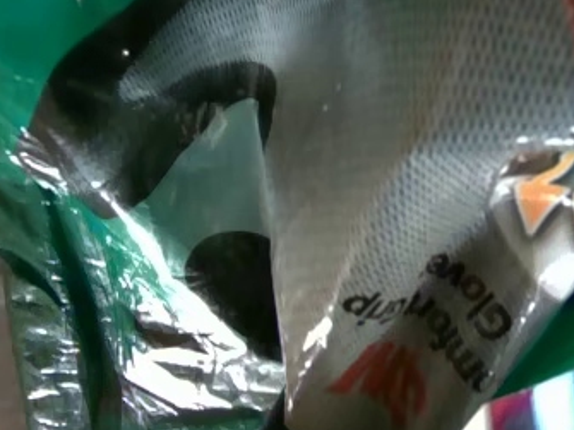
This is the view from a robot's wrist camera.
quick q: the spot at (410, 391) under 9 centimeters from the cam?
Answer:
yes
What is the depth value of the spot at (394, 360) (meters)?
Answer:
I'd say 0.065 meters.
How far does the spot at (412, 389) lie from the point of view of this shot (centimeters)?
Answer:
Maybe 6.5 centimeters.
